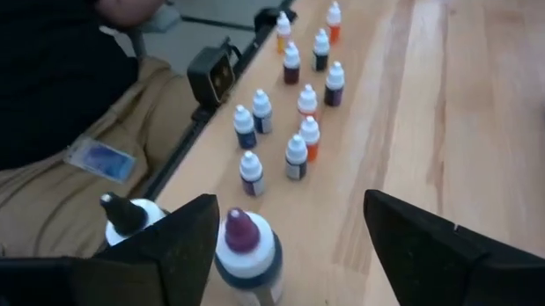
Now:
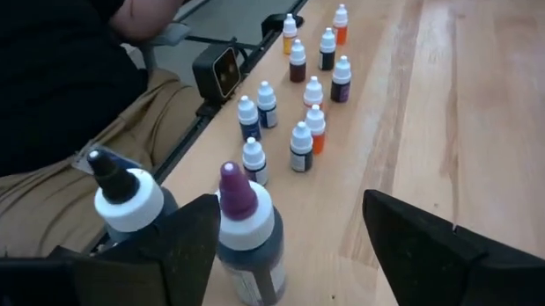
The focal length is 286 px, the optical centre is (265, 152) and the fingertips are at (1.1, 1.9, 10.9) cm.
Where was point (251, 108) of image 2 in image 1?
[247, 117]
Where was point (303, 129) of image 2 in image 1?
[298, 142]
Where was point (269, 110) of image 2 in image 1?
[265, 117]
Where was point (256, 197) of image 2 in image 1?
[258, 232]
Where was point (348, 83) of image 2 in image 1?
[341, 89]
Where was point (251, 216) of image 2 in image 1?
[254, 251]
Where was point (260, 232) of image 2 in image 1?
[262, 263]
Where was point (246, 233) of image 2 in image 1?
[249, 266]
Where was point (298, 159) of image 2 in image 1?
[293, 168]
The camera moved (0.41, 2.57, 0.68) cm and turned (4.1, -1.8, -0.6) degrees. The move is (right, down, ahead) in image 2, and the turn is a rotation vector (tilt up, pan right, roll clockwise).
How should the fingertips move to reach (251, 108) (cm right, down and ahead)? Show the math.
Same point in image 1: (247, 117)
Lens distortion: small
Corrected for the turn = (247, 117) rotated by (-4.1, 1.8, 0.6) degrees = (256, 138)
Parallax in y = 138 - 108 = 30 px
Pixels from centre = 138 - 152 = -14 px
Depth = (focal length × move down - pixels from centre × move ahead) / parallax = (286 × 2.57 - (-14) × 0.68) / 30 = (735.02 - (-9.52)) / 30 = 744.54 / 30 = 24.8 cm
Right of the camera = (x - centre x) × depth / focal length = (251 - 265) × 24.8 / 286 = -1.2 cm
Down from the camera = (y - centre y) × depth / focal length = (108 - 152) × 24.8 / 286 = -3.8 cm
From the fingertips = (right, down, depth) - fingertips = (-1.2, -3.8, 24.8) - (1.1, 1.9, 10.9) = (-2.3, -5.7, 13.9) cm
Between the fingers? no
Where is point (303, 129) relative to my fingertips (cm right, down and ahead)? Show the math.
Same point in image 1: (298, 142)
Lens distortion: small
Corrected for the turn = (298, 142) rotated by (-4.1, 1.8, 0.6) degrees = (307, 163)
Parallax in y = 163 - 129 = 34 px
Pixels from centre = 163 - 152 = 11 px
Depth = (focal length × move down - pixels from centre × move ahead) / parallax = (286 × 2.57 - 11 × 0.68) / 34 = (735.02 - 7.48) / 34 = 727.54 / 34 = 21.4 cm
Right of the camera = (x - centre x) × depth / focal length = (303 - 265) × 21.4 / 286 = 2.8 cm
Down from the camera = (y - centre y) × depth / focal length = (129 - 152) × 21.4 / 286 = -1.7 cm
From the fingertips = (right, down, depth) - fingertips = (2.8, -1.7, 21.4) - (1.1, 1.9, 10.9) = (1.7, -3.6, 10.5) cm
Between the fingers? no
